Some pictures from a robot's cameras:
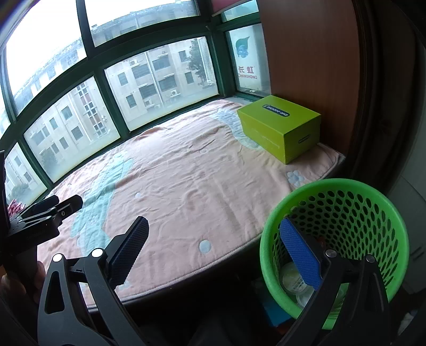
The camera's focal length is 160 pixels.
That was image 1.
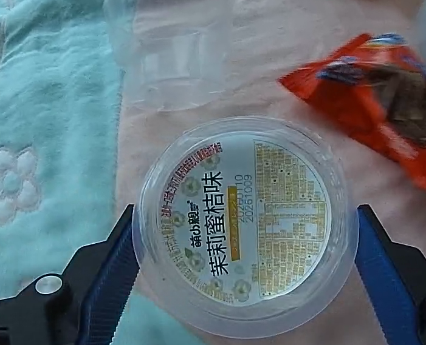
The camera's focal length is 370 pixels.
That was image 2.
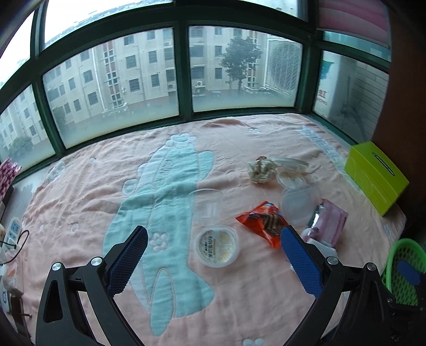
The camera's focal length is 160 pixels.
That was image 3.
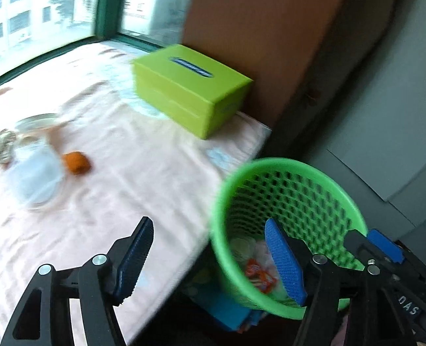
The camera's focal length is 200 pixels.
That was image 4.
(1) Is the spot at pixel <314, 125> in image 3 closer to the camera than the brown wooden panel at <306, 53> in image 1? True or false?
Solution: false
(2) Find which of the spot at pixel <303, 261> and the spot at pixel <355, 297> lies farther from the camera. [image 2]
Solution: spot at pixel <355, 297>
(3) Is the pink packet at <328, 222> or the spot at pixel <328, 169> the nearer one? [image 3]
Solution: pink packet at <328, 222>
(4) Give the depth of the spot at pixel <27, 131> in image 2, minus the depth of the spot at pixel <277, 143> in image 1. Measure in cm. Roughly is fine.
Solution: -18
